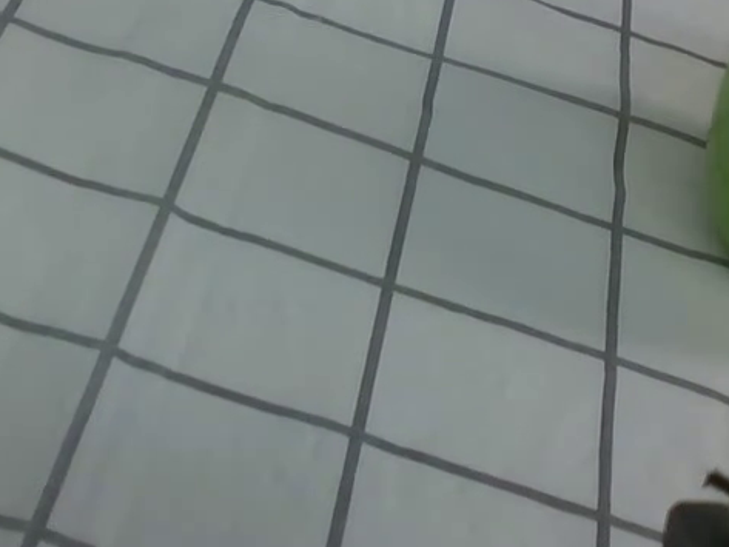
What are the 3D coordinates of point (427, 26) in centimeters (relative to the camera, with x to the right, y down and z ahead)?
(1.5, -6.0, 34.1)

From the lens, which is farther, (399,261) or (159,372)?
(399,261)

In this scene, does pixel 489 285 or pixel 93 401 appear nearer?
pixel 93 401

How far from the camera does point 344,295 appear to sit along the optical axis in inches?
10.75

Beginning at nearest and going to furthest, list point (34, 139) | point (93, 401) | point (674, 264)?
1. point (93, 401)
2. point (34, 139)
3. point (674, 264)

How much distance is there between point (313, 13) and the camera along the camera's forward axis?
0.33m

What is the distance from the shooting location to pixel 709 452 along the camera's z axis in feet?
0.90

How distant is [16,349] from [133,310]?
0.94 inches

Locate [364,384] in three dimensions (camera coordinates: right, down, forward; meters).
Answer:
(0.000, 0.021, 0.260)

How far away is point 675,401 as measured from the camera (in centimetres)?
28.2

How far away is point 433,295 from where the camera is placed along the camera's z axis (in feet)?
0.92

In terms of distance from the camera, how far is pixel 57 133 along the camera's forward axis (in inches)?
10.94

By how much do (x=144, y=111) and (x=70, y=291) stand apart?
2.12 inches

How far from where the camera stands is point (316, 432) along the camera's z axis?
249 millimetres

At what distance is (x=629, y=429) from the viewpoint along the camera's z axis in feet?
0.90

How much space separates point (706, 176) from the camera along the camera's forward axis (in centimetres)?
33.4

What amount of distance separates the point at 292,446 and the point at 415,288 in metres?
0.05

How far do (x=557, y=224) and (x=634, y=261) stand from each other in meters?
0.02

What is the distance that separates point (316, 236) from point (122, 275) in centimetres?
4.3

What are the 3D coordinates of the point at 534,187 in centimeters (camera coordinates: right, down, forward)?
(3.8, -1.9, 31.3)

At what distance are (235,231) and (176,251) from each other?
1.4cm

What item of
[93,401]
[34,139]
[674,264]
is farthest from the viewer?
[674,264]

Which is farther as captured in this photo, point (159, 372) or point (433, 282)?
point (433, 282)
